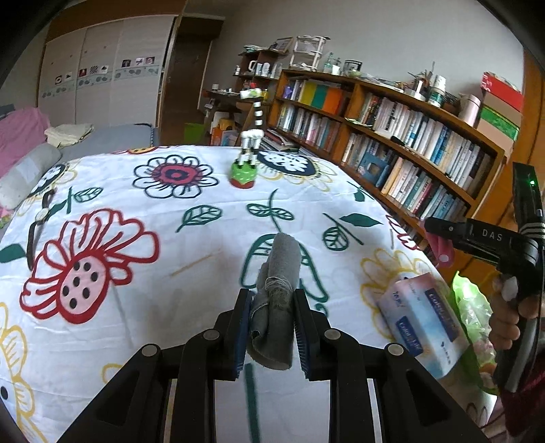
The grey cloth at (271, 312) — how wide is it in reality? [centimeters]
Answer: 2.2
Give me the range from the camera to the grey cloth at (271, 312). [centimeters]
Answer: 10.7
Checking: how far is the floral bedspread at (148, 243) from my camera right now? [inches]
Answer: 8.0
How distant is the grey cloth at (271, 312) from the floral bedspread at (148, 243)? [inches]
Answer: 6.8
